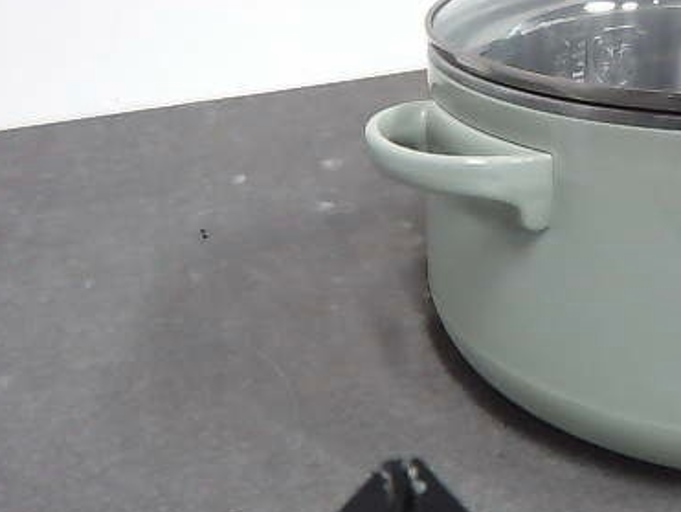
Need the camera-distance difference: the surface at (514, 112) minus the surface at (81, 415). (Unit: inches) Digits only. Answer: -4.3
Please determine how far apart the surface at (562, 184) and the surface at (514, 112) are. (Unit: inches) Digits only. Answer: 1.0
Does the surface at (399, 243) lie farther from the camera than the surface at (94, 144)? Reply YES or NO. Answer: NO
